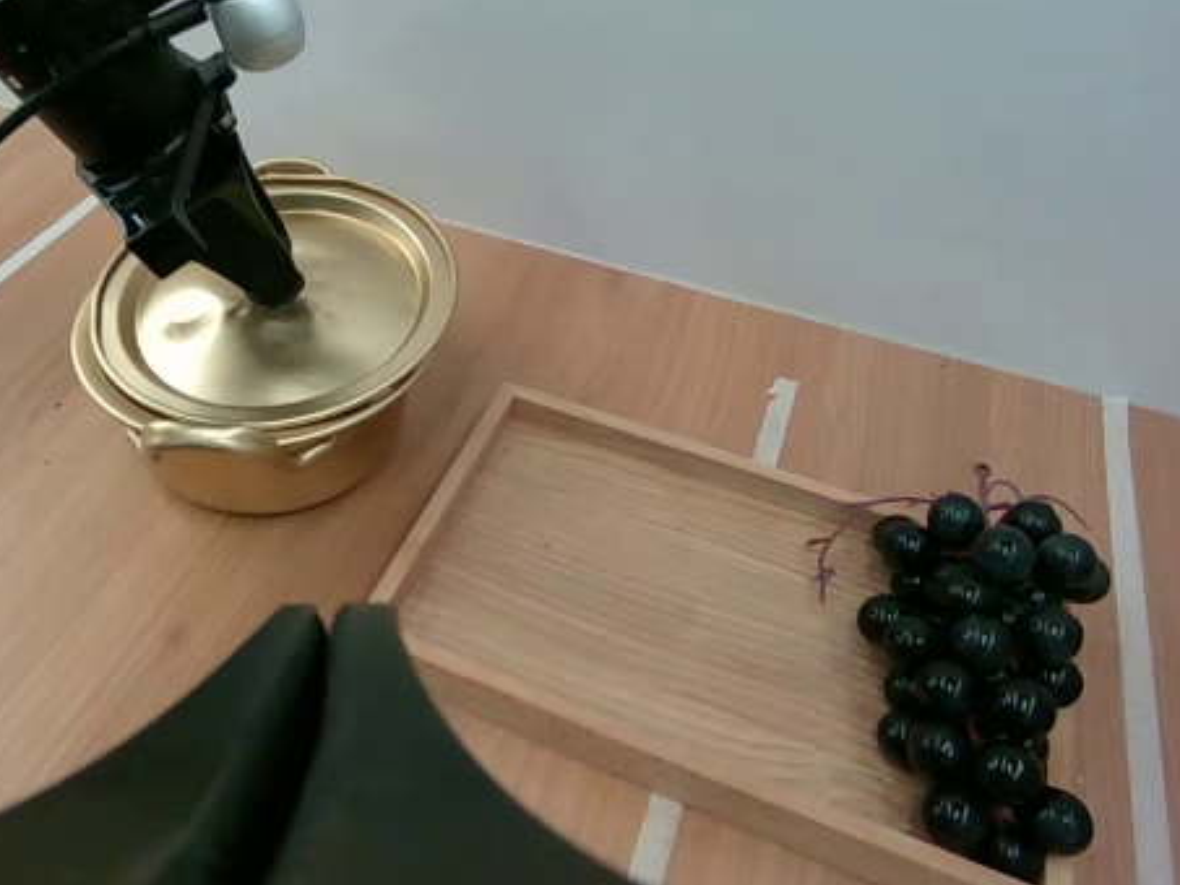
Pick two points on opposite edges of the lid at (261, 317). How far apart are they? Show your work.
Physical span ≈ 16.9 cm
Endpoints: (123, 392), (433, 226)
Apparent span = √((433 - 123)² + (392 - 226)²) = 352 px
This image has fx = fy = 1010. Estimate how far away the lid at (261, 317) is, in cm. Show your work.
Distance = focal length × physical span / apparent span = 1010 × 16.9 / 352 = 48.5 cm
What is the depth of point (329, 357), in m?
0.442
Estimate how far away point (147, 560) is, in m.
0.447
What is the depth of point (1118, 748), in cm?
38.8
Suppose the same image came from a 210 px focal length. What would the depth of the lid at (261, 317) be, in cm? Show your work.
Distance = focal length × physical span / apparent span = 210 × 16.9 / 352 = 10.1 cm
